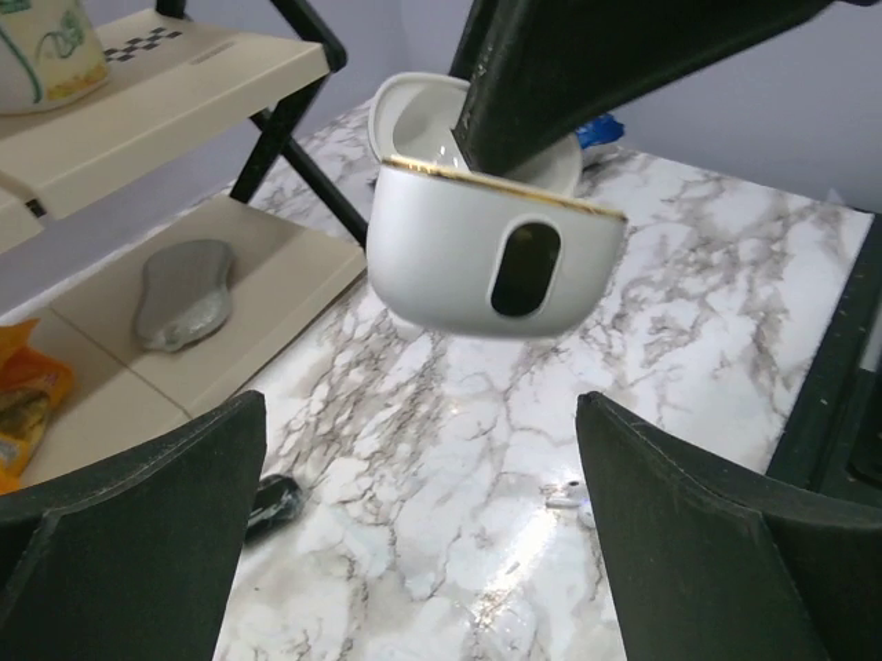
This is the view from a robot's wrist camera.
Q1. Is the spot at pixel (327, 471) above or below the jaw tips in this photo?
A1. below

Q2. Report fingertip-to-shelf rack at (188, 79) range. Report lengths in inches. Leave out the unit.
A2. 14.8

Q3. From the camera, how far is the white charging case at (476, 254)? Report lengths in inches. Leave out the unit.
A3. 3.7

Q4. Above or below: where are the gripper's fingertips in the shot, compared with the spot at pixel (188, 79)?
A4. below

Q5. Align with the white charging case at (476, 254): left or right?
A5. right

